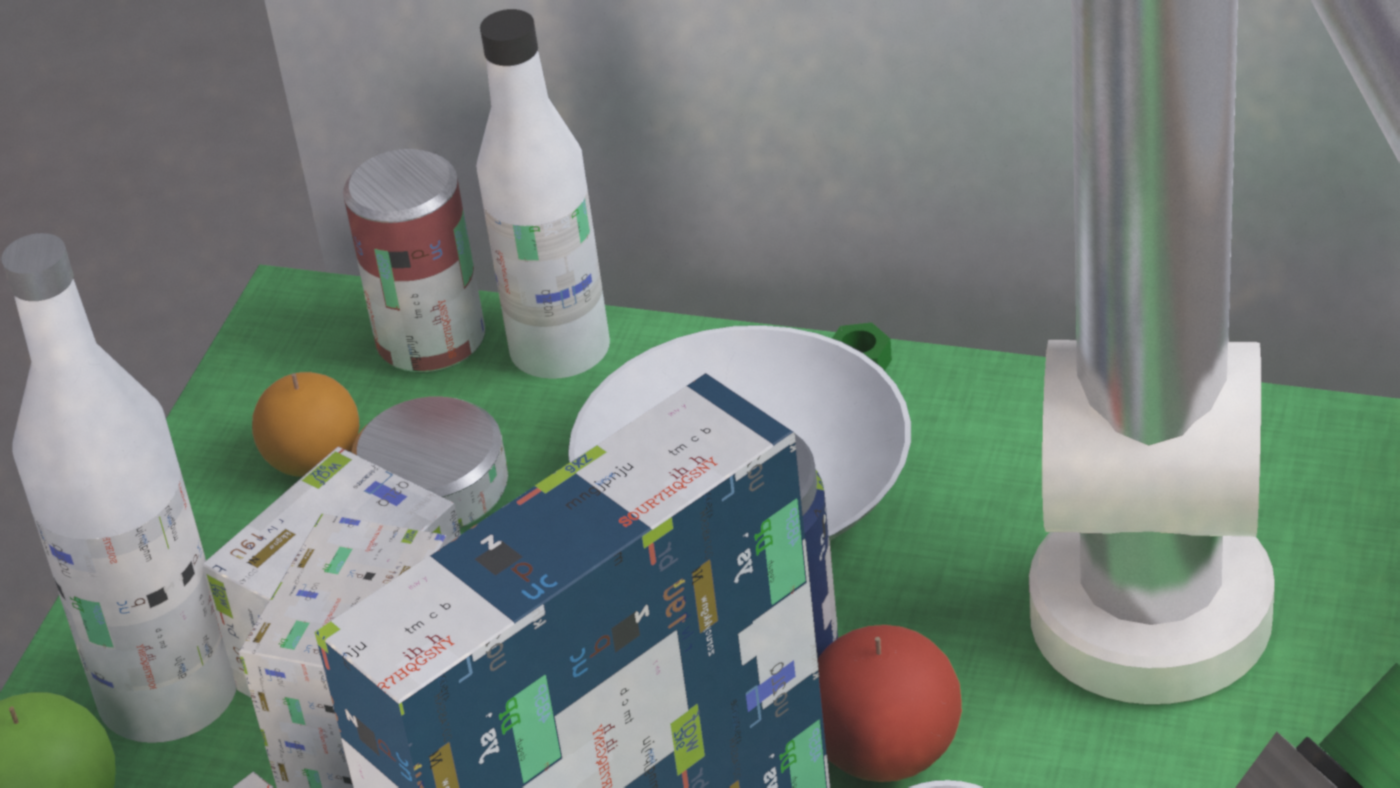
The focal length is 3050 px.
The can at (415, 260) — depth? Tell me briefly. In this image, the depth of the can at (415, 260) is roughly 1.74 metres.
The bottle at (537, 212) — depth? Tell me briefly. In this image, the depth of the bottle at (537, 212) is roughly 1.71 metres.
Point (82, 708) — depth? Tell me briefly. In this image, the depth of point (82, 708) is roughly 1.54 metres.
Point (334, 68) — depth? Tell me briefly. In this image, the depth of point (334, 68) is roughly 1.91 metres.
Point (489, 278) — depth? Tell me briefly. In this image, the depth of point (489, 278) is roughly 1.99 metres.
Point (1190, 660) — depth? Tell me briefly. In this image, the depth of point (1190, 660) is roughly 1.53 metres.
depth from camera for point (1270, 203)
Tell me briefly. The camera sees point (1270, 203) at a depth of 1.77 metres.
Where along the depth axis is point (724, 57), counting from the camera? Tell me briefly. Point (724, 57) is at a depth of 1.81 metres.
